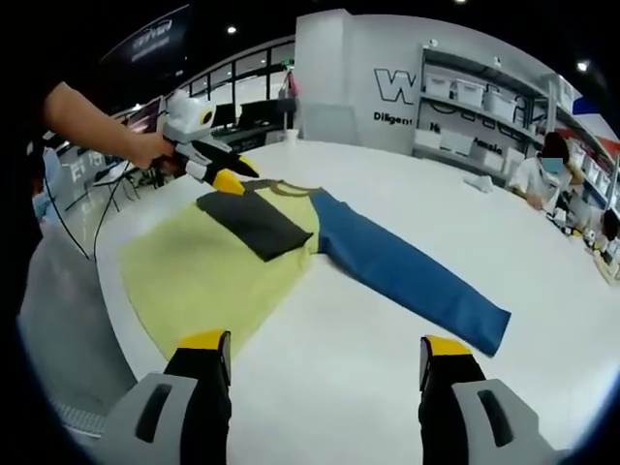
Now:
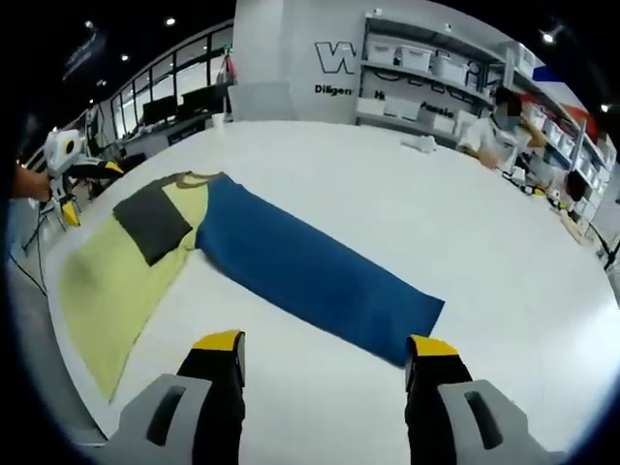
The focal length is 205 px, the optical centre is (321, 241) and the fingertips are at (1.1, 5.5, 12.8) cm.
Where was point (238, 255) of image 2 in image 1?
[367, 265]
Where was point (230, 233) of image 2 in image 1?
[352, 245]
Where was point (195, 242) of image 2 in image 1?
[318, 247]
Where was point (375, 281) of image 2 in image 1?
[463, 292]
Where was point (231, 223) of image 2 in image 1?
[349, 235]
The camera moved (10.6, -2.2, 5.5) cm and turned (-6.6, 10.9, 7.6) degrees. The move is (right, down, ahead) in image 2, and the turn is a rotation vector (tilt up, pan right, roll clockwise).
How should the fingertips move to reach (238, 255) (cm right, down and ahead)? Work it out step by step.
Same point in image 1: (367, 265)
Lens distortion: small
Corrected for the turn = (367, 265) rotated by (6.6, -10.9, -7.6) degrees = (328, 237)
Parallax in x = 328 - 238 = 90 px
Pixels from centre = 328 - 321 = 7 px
Depth = (focal length * move right - pixels from centre * move ahead) / parallax = (205 * 10.6 - 7 * 5.5) / 90 = (2173 - 38.5) / 90 = 2134.5 / 90 = 23.7 cm
Right of the camera ≈ -10.1 cm
Down from the camera ≈ 1.7 cm
Offset = (right, down, depth) - fingertips = (-10.1, 1.7, 23.7) - (1.1, 5.5, 12.8) = (-11.2, -3.8, 10.9) cm
Is that point where the fingertips would close? no
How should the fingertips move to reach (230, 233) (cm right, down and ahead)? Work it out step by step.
Same point in image 1: (352, 245)
Lens distortion: too large to triangulate
Estimated depth ≈ 25.7 cm
Right of the camera ≈ -12.3 cm
Down from the camera ≈ -1.1 cm
Offset = (right, down, depth) - fingertips = (-12.3, -1.1, 25.7) - (1.1, 5.5, 12.8) = (-13.4, -6.6, 12.9) cm
Is that point where the fingertips would close? no
